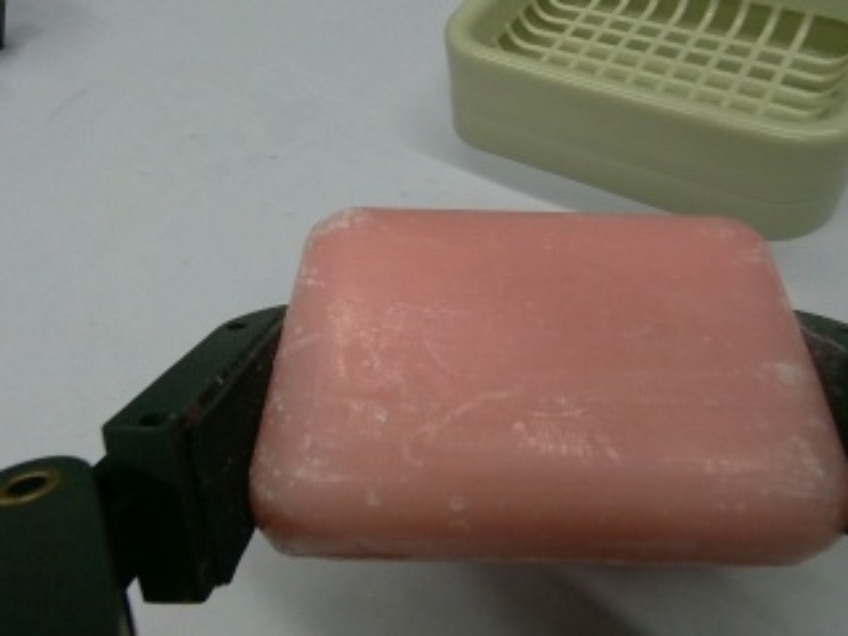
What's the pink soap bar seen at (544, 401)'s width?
That'd be about 0.048 metres.
